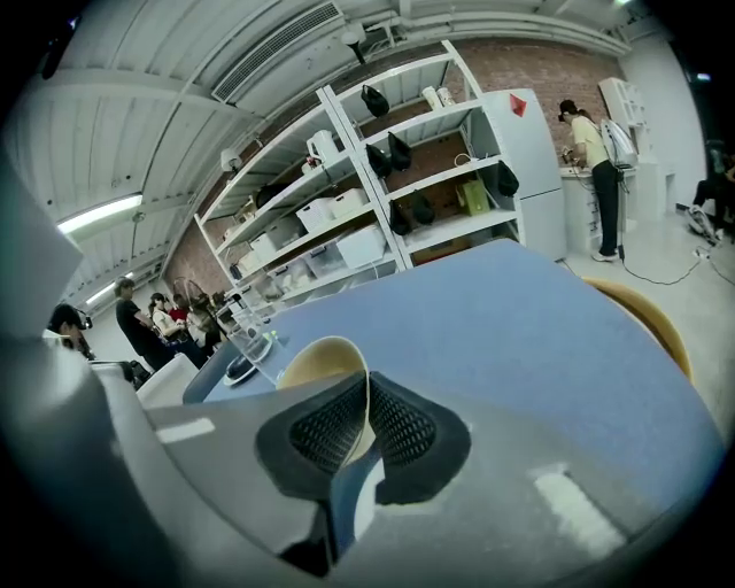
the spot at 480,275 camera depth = 29.7cm
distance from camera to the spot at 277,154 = 121.9cm
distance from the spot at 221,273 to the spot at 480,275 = 373.2cm
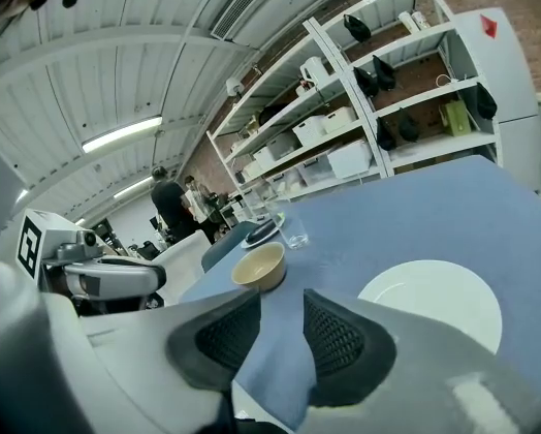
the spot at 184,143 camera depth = 390.4cm
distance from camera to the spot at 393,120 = 114.7cm
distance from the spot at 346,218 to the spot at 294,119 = 192.6cm
